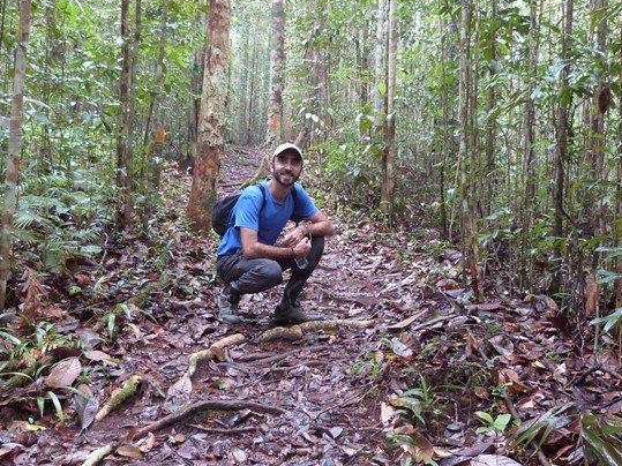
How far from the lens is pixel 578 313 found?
3.94 meters

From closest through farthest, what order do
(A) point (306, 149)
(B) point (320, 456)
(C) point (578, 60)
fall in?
(B) point (320, 456) → (C) point (578, 60) → (A) point (306, 149)

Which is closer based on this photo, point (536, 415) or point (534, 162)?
point (536, 415)

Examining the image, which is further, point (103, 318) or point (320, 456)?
point (103, 318)

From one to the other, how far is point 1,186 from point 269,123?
11.2 metres

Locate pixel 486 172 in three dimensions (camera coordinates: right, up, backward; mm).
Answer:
(1639, 574, -5267)

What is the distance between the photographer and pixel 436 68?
6142 mm

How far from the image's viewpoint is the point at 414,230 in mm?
8041

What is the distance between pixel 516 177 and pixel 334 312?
225cm

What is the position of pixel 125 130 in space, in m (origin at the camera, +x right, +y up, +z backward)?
(-2.20, 1.21, -6.29)

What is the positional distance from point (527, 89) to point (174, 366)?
11.0 feet

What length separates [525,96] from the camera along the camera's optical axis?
4.36 metres

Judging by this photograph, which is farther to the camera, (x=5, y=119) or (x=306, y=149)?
(x=306, y=149)

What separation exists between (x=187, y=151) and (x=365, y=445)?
37.5 feet

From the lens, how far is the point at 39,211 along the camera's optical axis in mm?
4820

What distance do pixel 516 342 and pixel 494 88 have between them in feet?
9.09

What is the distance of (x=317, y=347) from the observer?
4290mm

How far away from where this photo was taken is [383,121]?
8.58 metres

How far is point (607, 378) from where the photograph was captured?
320 centimetres

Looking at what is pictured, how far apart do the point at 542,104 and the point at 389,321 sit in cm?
238

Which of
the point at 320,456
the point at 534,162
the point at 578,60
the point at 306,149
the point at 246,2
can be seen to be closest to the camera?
the point at 320,456

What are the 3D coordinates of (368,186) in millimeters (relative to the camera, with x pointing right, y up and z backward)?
(1007, 833, -9765)

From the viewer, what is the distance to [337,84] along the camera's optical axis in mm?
15345
